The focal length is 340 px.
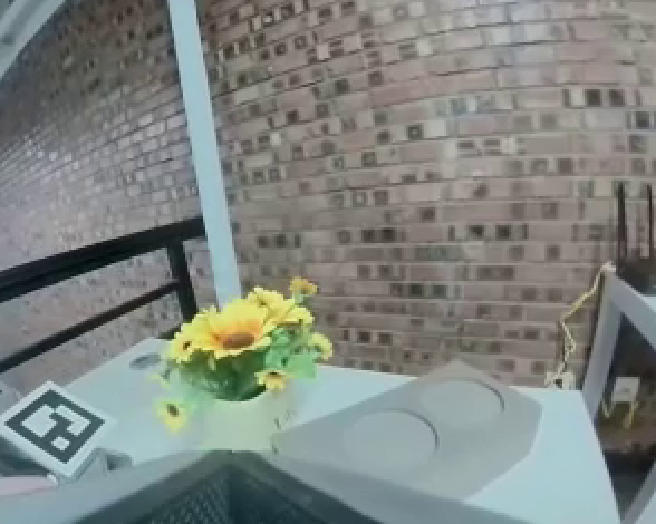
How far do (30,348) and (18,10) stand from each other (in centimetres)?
208.8

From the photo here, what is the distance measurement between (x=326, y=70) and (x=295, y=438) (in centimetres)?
106.3

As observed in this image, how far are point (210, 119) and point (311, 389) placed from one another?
95.9 cm

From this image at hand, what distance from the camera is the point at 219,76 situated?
44.55 inches

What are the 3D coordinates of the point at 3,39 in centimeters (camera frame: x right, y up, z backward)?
(-200.6, 157.6, -134.5)

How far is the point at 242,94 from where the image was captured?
1.126m

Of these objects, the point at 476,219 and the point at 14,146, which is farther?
the point at 14,146

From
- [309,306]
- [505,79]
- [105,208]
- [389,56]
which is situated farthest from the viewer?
[105,208]

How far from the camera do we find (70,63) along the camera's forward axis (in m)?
1.337

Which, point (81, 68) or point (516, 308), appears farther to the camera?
point (81, 68)

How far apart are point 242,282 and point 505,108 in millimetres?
1077

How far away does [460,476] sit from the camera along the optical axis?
0.257m

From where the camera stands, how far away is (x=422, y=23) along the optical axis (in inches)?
35.33

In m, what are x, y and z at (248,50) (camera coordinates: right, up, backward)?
(-0.243, 0.755, -1.072)

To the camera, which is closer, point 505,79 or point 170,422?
point 170,422

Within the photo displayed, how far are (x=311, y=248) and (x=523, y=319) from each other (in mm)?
722

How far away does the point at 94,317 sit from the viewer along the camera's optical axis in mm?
864

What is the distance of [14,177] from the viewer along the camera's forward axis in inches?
71.01

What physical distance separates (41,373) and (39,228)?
5.767 feet

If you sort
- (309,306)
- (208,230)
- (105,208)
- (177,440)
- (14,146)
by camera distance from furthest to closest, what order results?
(14,146) > (105,208) > (309,306) > (208,230) > (177,440)

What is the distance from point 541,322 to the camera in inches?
39.52

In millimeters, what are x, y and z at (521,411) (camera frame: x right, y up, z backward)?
(195, -140, -310)

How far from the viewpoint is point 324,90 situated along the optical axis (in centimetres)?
104.0
